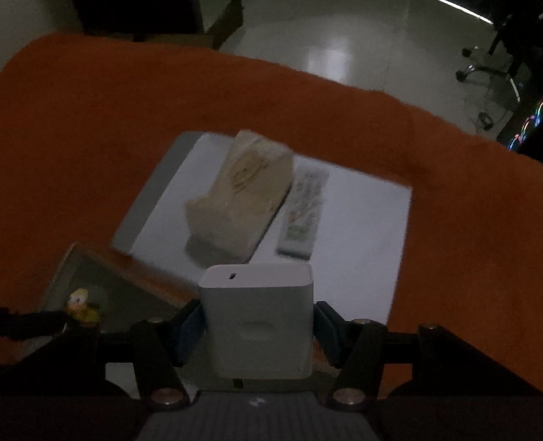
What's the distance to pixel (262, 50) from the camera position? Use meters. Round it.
1.40
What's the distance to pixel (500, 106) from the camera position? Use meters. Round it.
1.23
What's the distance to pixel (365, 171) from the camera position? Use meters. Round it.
0.48
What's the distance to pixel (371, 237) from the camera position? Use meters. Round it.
0.41
